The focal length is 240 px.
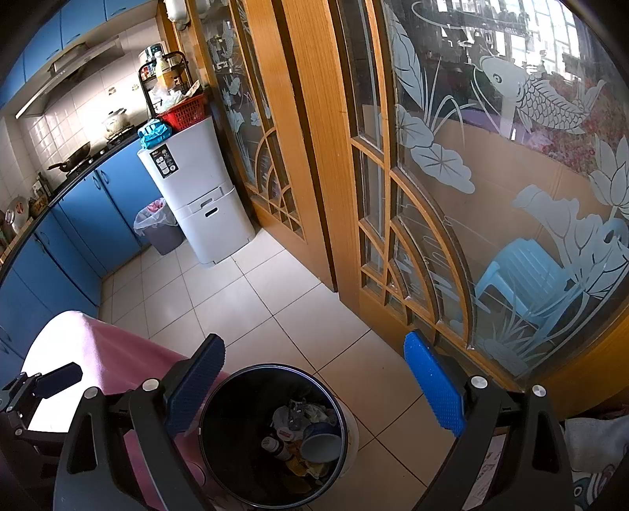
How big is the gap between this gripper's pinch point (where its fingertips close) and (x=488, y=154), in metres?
0.284

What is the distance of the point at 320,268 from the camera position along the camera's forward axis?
897 millimetres

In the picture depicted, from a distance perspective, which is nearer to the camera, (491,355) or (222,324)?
(491,355)

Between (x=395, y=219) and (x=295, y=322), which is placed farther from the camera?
(x=295, y=322)

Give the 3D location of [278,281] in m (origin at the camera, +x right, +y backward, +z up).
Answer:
(-0.155, -1.033, -0.063)

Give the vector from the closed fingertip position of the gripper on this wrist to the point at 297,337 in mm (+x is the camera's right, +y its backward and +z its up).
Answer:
(-62, -707, -217)

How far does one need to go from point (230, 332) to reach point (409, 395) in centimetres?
69.7

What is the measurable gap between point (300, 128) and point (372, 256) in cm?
34.9

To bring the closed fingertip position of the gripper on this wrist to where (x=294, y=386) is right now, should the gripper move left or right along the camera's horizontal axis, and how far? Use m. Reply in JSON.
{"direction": "left", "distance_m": 0.036}

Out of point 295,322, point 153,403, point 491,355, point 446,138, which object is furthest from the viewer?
point 295,322

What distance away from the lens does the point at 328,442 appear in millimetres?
353

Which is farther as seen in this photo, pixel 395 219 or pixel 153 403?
pixel 395 219

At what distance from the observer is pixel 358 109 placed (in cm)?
34.3

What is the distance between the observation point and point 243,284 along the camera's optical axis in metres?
1.061

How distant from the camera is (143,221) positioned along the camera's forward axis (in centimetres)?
116.2

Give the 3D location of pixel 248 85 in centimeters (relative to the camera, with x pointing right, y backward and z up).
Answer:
(-20.2, -56.0, 55.4)

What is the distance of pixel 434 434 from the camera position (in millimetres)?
514

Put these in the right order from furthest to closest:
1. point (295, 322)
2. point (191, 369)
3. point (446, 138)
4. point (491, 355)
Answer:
1. point (295, 322)
2. point (491, 355)
3. point (446, 138)
4. point (191, 369)

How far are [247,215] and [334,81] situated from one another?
974 millimetres

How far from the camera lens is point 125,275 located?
131.2cm

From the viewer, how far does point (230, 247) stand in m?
1.196

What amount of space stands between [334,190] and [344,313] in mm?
493

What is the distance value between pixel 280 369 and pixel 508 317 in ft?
1.238

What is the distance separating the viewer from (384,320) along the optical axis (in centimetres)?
67.0

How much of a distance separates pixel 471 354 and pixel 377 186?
1.298ft

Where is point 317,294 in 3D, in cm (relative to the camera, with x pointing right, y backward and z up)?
(1.2, -94.9, -11.0)

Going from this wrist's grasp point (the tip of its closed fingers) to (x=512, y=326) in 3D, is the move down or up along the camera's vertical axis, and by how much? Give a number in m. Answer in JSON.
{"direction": "down", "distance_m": 0.064}
